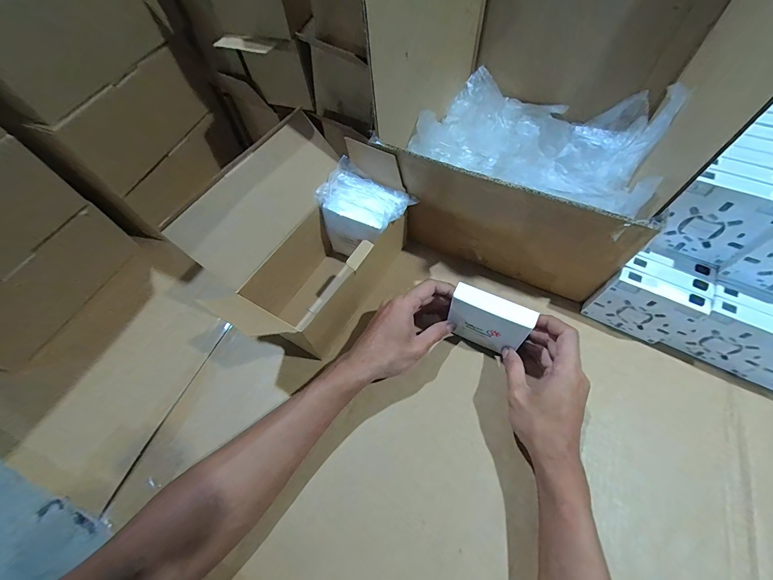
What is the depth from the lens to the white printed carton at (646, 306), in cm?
37.5
